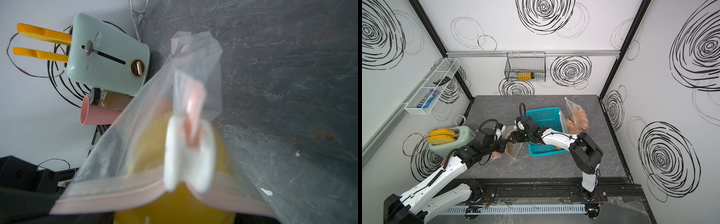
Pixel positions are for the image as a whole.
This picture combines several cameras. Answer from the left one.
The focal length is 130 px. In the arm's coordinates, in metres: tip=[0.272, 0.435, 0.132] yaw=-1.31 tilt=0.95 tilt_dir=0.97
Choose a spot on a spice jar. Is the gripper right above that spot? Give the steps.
Spice jar: at (110, 100)
Where the gripper would land: (230, 162)
Error right in the image ≈ -0.270 m
Error up in the image ≈ 0.121 m
Image right, in the arm's axes = (cos(yaw), sin(yaw)) = (cos(-1.31), sin(-1.31)) = (0.258, -0.966)
Image up, in the arm's axes = (-sin(yaw), cos(yaw)) = (0.966, 0.258)
Move = error right × image right + error up × image up = -0.270 × (0.258, -0.966) + 0.121 × (0.966, 0.258) = (0.047, 0.292) m
New position = tip + move = (0.272, 0.435) + (0.047, 0.292) = (0.319, 0.727) m
Distance to move = √(0.047² + 0.292²) = 0.296 m
Lined up (within 0.02 m)? 0.296 ≥ 0.02, so no
